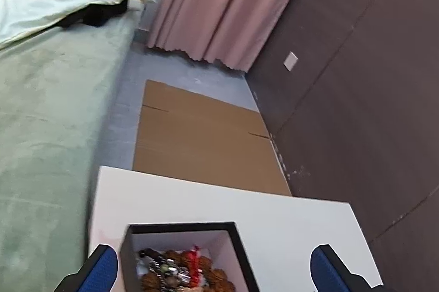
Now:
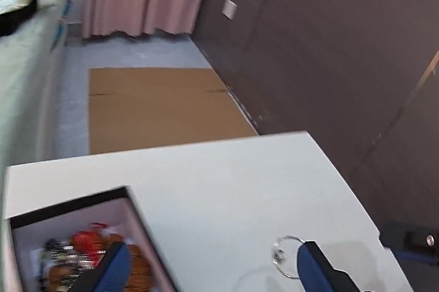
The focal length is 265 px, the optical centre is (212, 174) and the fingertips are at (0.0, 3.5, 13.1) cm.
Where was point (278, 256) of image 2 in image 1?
out of view
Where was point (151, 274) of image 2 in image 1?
out of view
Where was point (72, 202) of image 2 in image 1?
[187, 225]
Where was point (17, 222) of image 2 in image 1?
[137, 229]
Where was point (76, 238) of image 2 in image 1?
[186, 256]
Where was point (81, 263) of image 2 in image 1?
[180, 276]
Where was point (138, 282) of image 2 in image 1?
out of view
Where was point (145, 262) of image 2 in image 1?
[231, 286]
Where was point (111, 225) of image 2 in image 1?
[200, 248]
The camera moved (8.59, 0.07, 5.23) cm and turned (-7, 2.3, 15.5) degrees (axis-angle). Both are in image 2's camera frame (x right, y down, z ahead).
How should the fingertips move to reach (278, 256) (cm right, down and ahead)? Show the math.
In image 1: out of view, so can't triangulate
Depth ≈ 26.6 cm
Right of the camera ≈ 7.0 cm
Down from the camera ≈ 8.7 cm
Offset = (right, down, depth) - fingertips = (7.0, 8.7, 26.6) - (0.0, 3.5, 13.1) = (7.0, 5.2, 13.5) cm
Between the fingers? no
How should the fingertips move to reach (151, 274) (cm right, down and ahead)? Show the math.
In image 1: out of view, so can't triangulate
Depth ≈ 19.5 cm
Right of the camera ≈ -4.8 cm
Down from the camera ≈ 7.9 cm
Offset = (right, down, depth) - fingertips = (-4.8, 7.9, 19.5) - (0.0, 3.5, 13.1) = (-4.8, 4.4, 6.4) cm
Between the fingers? no
